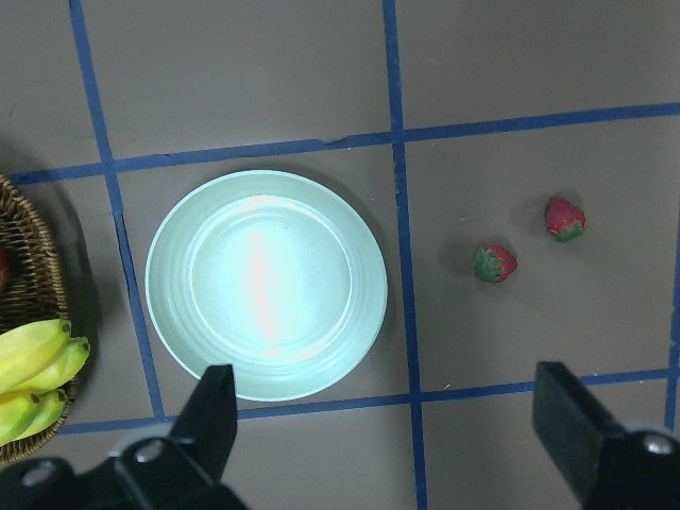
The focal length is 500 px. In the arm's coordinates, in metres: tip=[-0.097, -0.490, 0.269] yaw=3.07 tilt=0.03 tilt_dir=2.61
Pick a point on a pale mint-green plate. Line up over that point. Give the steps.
Pale mint-green plate: pixel (266, 282)
Where the gripper would land: (361, 234)
Error right in the image ≈ -0.082 m
Error up in the image ≈ -0.043 m
Image right, in the arm's axes = (cos(yaw), sin(yaw)) = (cos(3.07), sin(3.07)) = (-0.997, 0.072)
Image up, in the arm's axes = (-sin(yaw), cos(yaw)) = (-0.072, -0.997)
Move = error right × image right + error up × image up = -0.082 × (-0.997, 0.072) + (-0.043) × (-0.072, -0.997) = (0.085, 0.037) m
Goal = tip + move = (-0.097, -0.490) + (0.085, 0.037) = (-0.012, -0.453) m
Distance to move = √(0.085² + 0.037²) = 0.093 m
Lined up before the move (within 0.02 m)? 0.093 ≥ 0.02, so no
